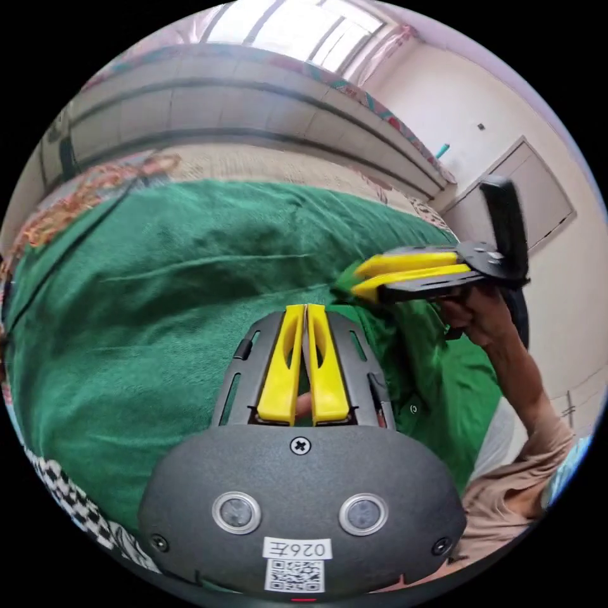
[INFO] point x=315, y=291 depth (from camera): 25.8 centimetres
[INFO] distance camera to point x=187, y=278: 17.3 centimetres
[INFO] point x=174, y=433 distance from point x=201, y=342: 9.9 centimetres
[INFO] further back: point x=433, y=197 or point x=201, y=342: Point x=433, y=197
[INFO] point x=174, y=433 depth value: 11.7 centimetres
